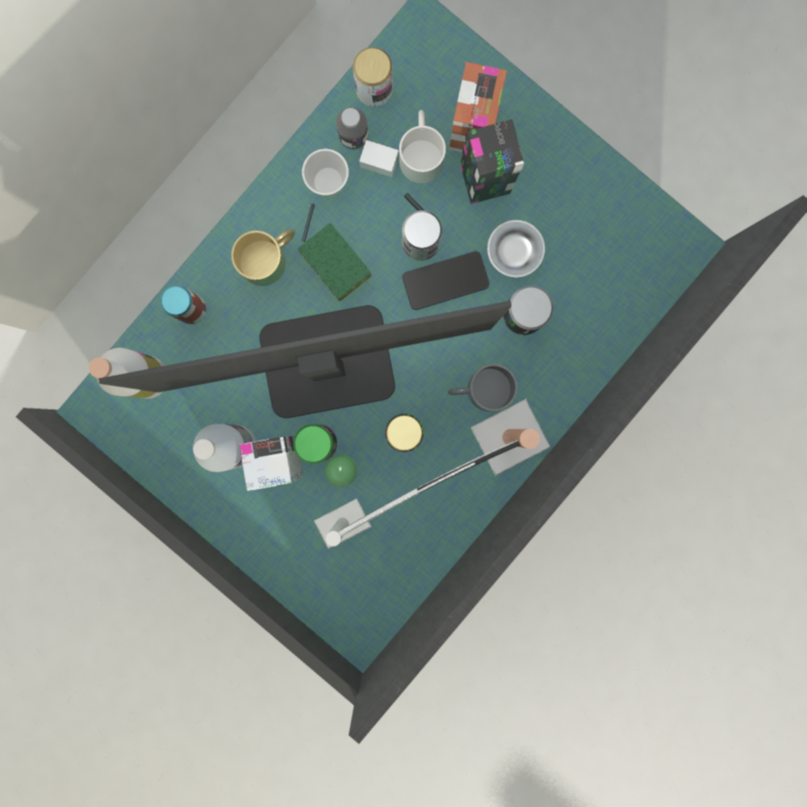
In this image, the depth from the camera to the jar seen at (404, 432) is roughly 1.74 meters.
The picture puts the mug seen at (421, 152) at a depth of 1.90 meters.
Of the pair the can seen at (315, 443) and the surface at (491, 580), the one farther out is the can seen at (315, 443).
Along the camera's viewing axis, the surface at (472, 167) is 1.74 meters out.
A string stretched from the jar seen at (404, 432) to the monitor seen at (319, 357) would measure 0.21 meters.
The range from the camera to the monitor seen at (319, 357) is 1.62 meters.
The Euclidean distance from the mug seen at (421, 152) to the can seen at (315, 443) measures 0.55 meters.
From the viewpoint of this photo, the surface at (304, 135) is 1.91 meters away.
